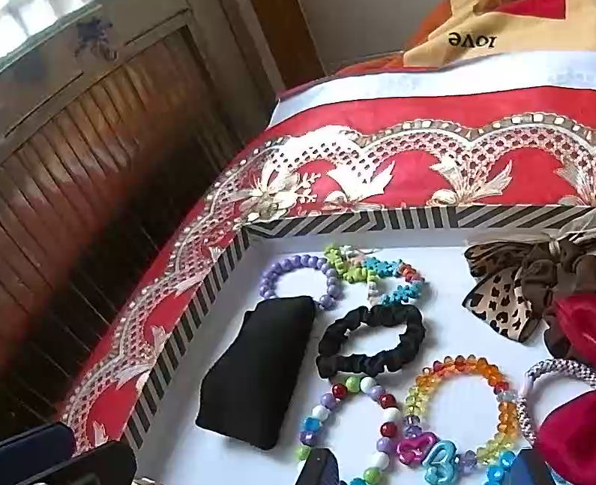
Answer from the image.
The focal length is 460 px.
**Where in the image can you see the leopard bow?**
x=534, y=271

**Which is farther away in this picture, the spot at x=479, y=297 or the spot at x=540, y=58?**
Between the spot at x=479, y=297 and the spot at x=540, y=58, the more distant from the lens is the spot at x=540, y=58.

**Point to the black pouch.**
x=256, y=372

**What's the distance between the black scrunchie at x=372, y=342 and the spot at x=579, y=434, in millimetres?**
Taking depth into account, the black scrunchie at x=372, y=342 and the spot at x=579, y=434 are 144 mm apart.

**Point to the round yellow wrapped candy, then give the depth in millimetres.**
I can't spot any round yellow wrapped candy.

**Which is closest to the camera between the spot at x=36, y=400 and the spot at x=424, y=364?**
Depth-wise, of the spot at x=36, y=400 and the spot at x=424, y=364, the nearer is the spot at x=424, y=364.

